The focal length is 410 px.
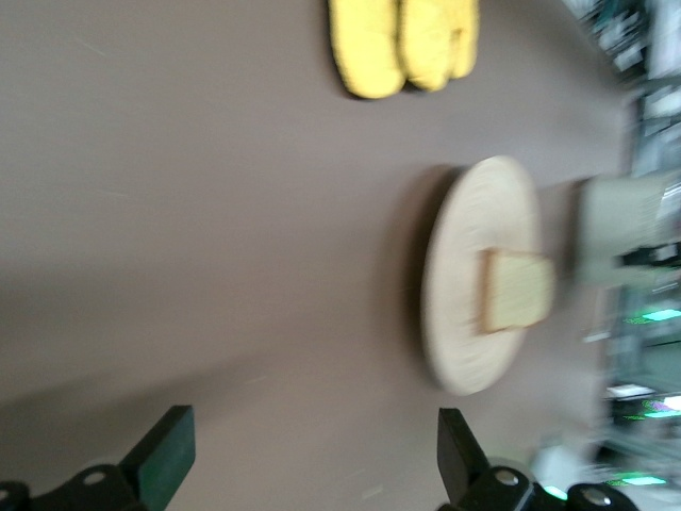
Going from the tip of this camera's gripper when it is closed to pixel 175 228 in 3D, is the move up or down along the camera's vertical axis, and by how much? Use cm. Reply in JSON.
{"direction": "up", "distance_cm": 8.2}

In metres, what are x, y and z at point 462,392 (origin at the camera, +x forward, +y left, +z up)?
(0.515, -0.149, -0.166)

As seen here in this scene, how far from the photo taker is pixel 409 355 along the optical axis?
0.463 m

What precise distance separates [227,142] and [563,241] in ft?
2.495

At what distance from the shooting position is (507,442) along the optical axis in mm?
704

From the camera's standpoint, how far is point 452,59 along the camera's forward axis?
1.405 ft

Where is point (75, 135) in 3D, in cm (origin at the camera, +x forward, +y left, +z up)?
(21.7, 14.3, 6.6)

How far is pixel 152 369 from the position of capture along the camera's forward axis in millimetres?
258

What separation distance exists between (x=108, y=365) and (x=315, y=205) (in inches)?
7.41

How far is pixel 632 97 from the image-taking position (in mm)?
1172

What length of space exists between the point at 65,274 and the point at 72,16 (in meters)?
0.134

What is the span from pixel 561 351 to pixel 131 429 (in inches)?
34.85

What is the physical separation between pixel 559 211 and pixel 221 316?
0.728 meters

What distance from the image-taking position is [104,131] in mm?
227

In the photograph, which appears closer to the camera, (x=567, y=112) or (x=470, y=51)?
(x=470, y=51)

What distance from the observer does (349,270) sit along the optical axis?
0.380 meters

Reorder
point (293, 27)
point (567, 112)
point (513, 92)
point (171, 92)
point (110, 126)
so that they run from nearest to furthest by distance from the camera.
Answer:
point (110, 126)
point (171, 92)
point (293, 27)
point (513, 92)
point (567, 112)

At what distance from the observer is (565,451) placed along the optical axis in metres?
0.913

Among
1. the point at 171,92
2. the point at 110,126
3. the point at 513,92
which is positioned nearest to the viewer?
the point at 110,126

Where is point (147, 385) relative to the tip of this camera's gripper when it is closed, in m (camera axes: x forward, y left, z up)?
(0.092, 0.113, -0.017)

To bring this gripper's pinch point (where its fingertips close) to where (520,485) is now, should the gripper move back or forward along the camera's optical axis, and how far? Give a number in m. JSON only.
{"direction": "back", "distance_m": 0.064}

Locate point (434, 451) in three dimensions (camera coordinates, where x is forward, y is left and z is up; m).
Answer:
(0.524, -0.116, -0.245)

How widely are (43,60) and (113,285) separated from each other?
0.121 meters

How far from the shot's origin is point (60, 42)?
209mm

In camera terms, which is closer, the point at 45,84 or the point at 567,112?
the point at 45,84

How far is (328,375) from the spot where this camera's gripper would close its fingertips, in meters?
0.213

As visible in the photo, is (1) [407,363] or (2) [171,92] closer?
(2) [171,92]
